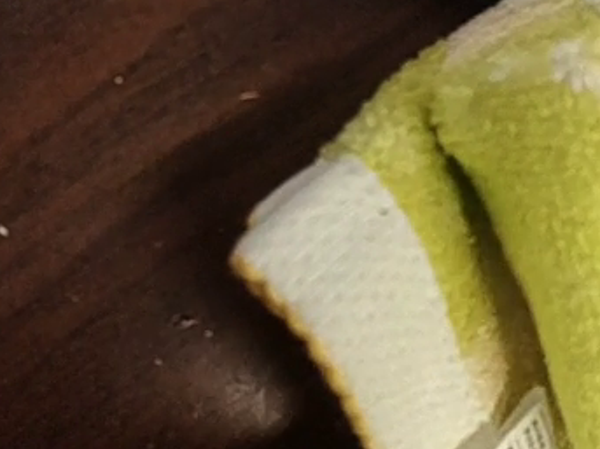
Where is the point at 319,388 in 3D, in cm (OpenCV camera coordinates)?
(0.3, 2.7, 9.6)

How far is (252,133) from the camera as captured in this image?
0.091m

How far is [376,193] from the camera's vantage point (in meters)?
0.073

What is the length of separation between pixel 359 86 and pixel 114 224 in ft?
0.152

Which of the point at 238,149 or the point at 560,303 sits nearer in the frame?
the point at 560,303

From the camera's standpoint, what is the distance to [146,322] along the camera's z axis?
0.085 meters

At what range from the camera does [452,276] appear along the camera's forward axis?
75mm

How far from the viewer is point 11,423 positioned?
7.7cm

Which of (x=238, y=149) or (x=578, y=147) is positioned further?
(x=238, y=149)

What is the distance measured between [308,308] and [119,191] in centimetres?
3.4

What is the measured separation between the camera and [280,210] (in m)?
0.073

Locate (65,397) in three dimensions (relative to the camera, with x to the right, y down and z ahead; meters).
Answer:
(-0.035, 0.025, 0.080)

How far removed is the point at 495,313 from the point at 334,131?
40 mm

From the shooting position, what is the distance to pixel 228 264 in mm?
90

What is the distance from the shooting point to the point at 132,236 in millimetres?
84

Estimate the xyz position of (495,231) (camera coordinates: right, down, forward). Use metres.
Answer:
(0.025, 0.001, 0.073)

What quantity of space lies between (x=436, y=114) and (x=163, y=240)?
43 millimetres

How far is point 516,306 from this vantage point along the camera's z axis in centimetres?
7.8

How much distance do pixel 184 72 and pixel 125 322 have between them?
0.038 meters
